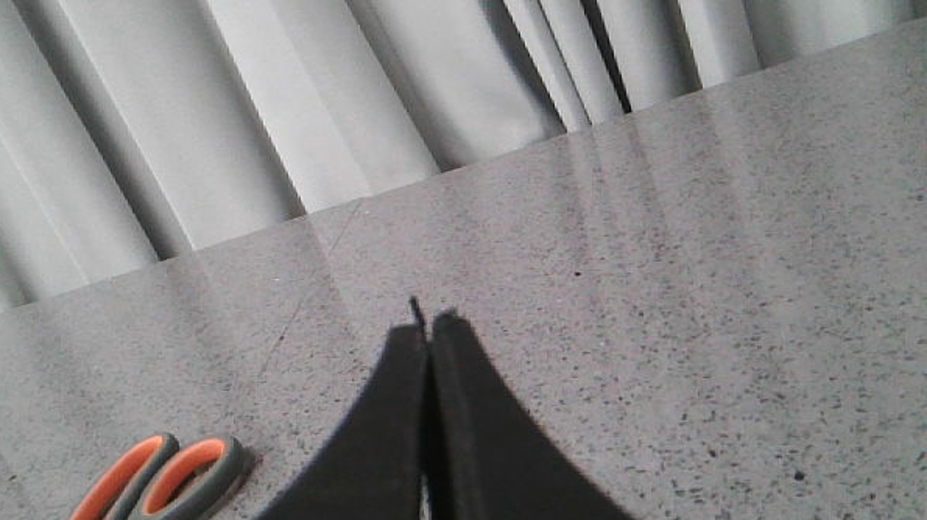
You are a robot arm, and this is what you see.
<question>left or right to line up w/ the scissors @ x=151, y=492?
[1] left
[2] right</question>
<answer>1</answer>
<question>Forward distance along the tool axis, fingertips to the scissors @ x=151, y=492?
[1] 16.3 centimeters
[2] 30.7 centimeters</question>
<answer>1</answer>
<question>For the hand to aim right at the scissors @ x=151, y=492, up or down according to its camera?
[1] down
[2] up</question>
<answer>1</answer>
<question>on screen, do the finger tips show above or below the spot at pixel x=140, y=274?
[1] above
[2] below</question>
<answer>2</answer>
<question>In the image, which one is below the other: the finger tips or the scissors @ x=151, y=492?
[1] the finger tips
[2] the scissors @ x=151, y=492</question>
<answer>2</answer>
